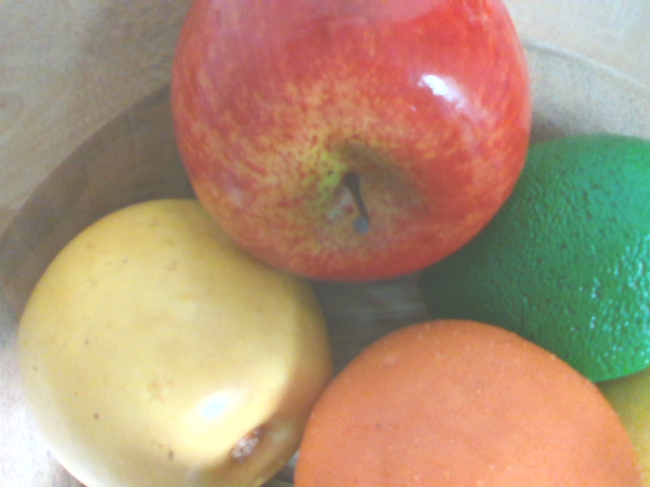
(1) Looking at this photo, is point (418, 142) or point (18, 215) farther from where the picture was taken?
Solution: point (18, 215)
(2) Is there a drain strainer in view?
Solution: No
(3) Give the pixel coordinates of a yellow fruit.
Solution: (161, 335)
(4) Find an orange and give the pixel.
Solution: (467, 415)
